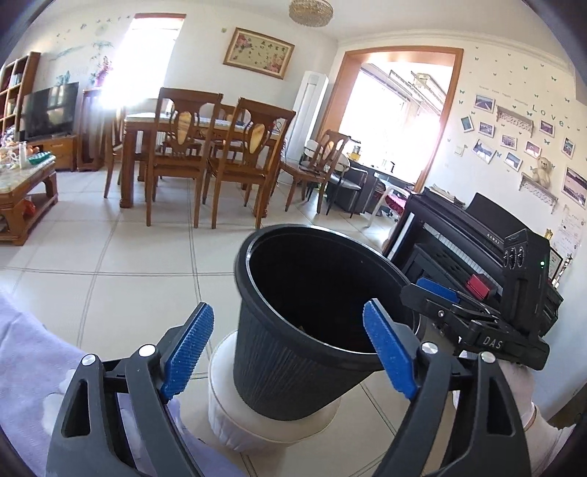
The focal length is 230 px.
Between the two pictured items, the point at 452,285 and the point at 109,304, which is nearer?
the point at 109,304

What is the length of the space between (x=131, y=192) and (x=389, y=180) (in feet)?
11.06

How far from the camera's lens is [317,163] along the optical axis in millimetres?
2686

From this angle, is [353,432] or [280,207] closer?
[353,432]

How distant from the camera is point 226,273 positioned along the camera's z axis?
51.21 inches

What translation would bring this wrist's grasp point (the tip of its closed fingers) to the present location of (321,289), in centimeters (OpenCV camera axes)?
(7.0, 5.6, 32.8)

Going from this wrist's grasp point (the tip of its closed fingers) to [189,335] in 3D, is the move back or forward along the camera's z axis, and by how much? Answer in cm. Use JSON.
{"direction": "back", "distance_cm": 4.4}

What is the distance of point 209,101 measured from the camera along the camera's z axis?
113.1cm

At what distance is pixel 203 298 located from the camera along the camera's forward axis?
1082 millimetres

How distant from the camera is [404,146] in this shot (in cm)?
381.2

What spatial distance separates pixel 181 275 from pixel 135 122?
3.915 ft

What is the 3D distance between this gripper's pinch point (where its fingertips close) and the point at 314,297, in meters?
0.35

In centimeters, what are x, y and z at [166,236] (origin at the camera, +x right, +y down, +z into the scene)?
(-83.8, -6.2, 140.3)

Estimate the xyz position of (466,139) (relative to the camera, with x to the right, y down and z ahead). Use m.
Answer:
(1.467, -0.867, 1.272)

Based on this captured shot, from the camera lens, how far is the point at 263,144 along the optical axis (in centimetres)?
151.8

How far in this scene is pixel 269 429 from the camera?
339mm

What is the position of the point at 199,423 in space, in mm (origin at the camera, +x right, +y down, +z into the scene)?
(-298, 601, 546)

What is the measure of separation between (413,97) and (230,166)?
3.69 m

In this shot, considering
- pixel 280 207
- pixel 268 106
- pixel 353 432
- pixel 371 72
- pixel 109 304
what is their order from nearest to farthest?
pixel 353 432 < pixel 109 304 < pixel 268 106 < pixel 280 207 < pixel 371 72

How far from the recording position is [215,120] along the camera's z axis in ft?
4.04

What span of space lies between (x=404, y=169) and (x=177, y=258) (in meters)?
4.15

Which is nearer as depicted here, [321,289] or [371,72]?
[321,289]

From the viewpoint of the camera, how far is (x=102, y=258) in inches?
40.11

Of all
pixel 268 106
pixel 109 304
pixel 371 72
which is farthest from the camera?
pixel 371 72

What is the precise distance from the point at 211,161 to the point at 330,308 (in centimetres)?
161.6

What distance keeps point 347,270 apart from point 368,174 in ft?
8.65

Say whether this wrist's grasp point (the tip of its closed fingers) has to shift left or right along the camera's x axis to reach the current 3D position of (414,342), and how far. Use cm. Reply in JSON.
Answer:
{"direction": "right", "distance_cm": 5.2}
